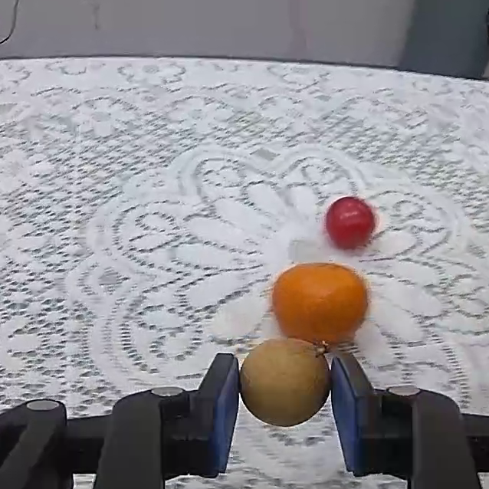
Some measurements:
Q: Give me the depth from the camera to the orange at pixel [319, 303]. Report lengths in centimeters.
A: 25.2 centimeters
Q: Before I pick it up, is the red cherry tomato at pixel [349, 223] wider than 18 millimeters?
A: Yes
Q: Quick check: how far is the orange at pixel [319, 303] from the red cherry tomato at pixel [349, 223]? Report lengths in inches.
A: 3.3 inches
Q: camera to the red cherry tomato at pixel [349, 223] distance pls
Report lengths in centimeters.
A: 32.4 centimeters
